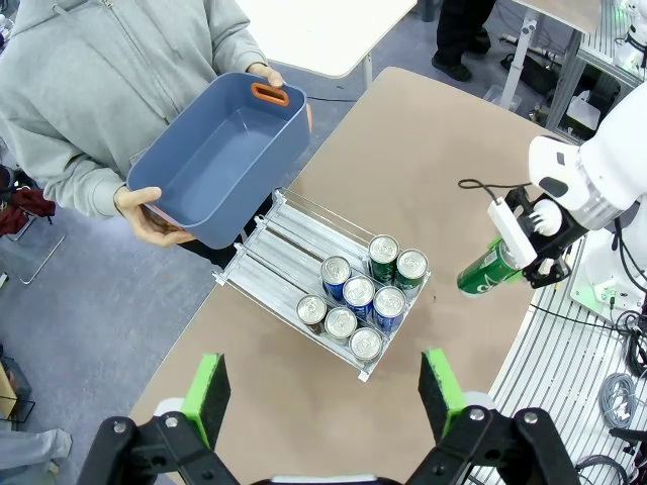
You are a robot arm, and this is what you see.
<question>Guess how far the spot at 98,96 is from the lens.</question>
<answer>48.5 centimetres.</answer>
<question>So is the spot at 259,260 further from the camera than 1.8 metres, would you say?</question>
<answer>No.</answer>
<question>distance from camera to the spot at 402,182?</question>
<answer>80.8 centimetres.</answer>
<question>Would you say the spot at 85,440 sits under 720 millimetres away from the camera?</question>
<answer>No.</answer>
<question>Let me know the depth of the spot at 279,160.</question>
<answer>56.2 centimetres.</answer>
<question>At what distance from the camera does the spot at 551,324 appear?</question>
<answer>75.9 centimetres.</answer>
